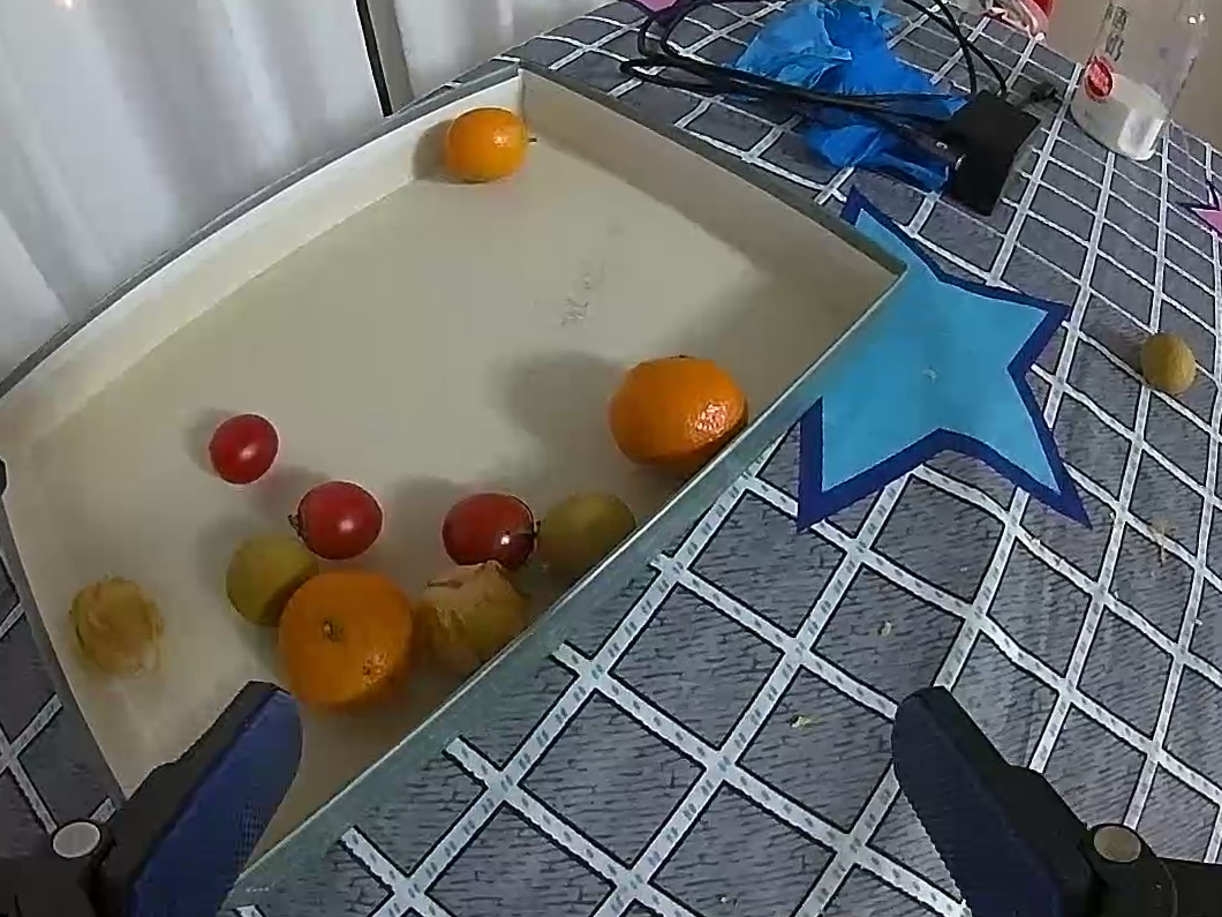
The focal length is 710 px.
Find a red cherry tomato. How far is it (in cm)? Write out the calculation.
Pixel: (338, 515)
Edge pixels: (308, 549), (366, 491)
Apparent span = sqrt((366 - 308)^2 + (549 - 491)^2) = 82 px
True span ≈ 2.3 cm
Distance = focal length * true span / apparent span = 710 * 2.3 / 82 = 19.9 cm
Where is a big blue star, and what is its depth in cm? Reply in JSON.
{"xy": [933, 375], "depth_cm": 23.6}
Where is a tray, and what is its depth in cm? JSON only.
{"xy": [434, 338], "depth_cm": 24.4}
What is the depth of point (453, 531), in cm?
19.1
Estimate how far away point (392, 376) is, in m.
0.24
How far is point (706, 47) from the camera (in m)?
0.36
